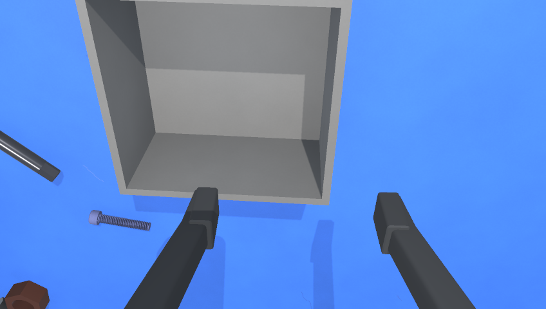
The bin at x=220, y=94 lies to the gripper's left.
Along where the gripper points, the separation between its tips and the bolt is 8.2 centimeters.
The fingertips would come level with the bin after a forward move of 8.0 centimeters.
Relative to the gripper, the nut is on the left.
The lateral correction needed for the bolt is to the left.
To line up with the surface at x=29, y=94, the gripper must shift left.
